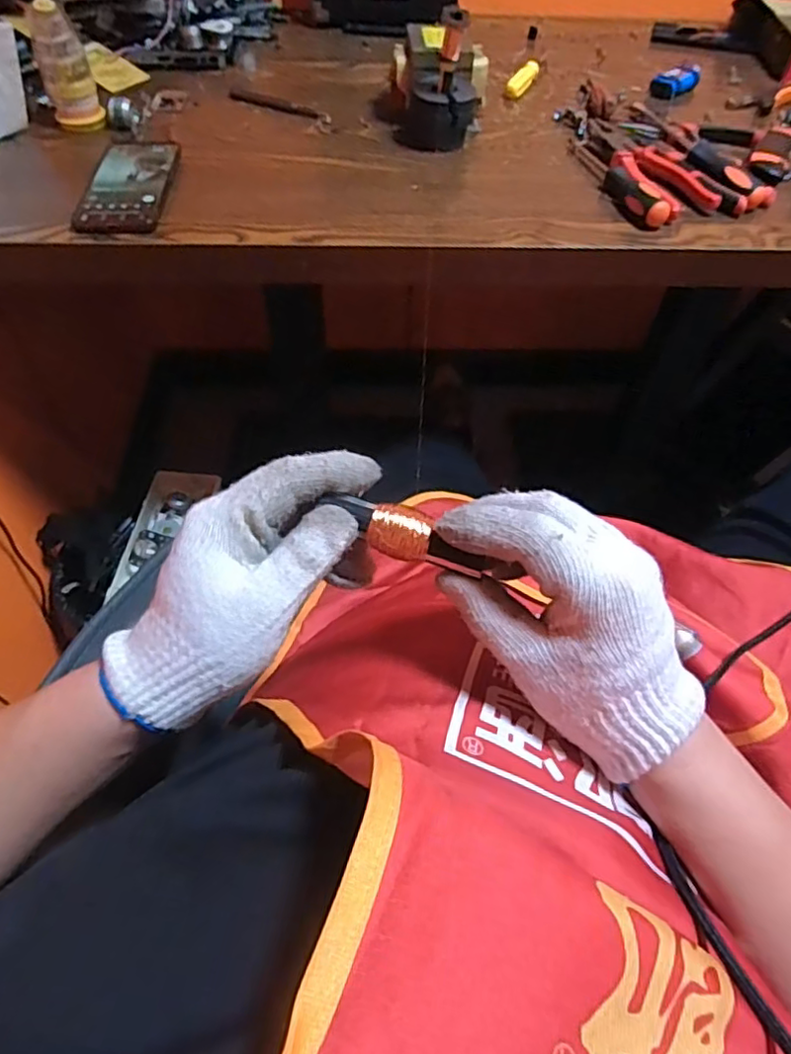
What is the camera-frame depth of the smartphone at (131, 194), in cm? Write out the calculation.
Opposite edges: (71, 229), (178, 146)
Physical size across the line of sight ≈ 13.2 cm
Apparent size = √((178 − 71)² + (229 − 146)²) = 135 px
Focal length ≈ 610 px
Depth = focal length × physical size / apparent size = 610 × 13.2 / 135 = 59.6 cm
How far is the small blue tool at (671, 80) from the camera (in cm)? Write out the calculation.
Opposite edges: (648, 92), (700, 74)
Physical size across the line of sight ≈ 7.0 cm
Apparent size = √((700 − 648)² + (92 − 74)²) = 55 px
Depth = focal length × physical size / apparent size = 610 × 7.0 / 55 = 77.6 cm
